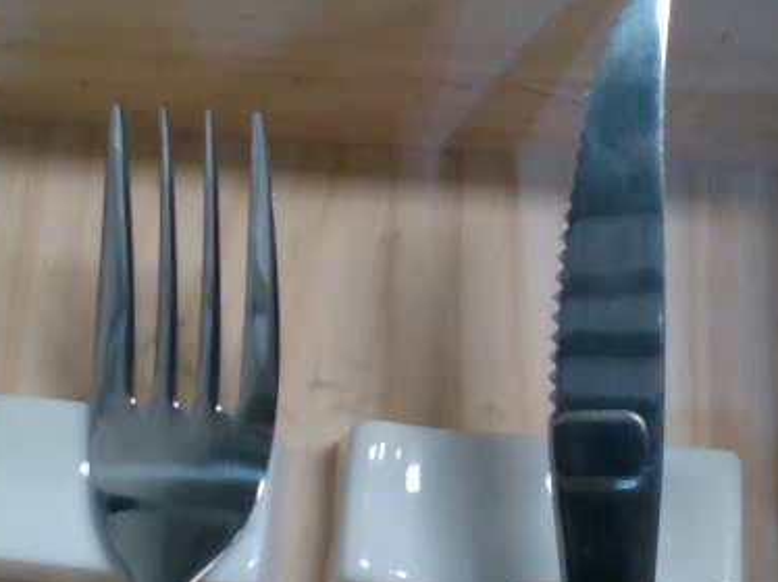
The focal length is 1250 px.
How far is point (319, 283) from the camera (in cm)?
25.0
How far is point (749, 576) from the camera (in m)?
0.240
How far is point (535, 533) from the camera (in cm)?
22.1
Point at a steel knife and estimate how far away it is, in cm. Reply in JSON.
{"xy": [614, 275], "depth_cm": 17.1}
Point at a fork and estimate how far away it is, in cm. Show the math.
Position in the image: (184, 418)
Edge pixels: (87, 492), (255, 503)
Apparent span = √((255 - 87)² + (503 - 492)²) = 168 px
Actual span ≈ 2.9 cm
Depth = focal length · actual span / apparent span = 1250 · 2.9 / 168 = 21.6 cm
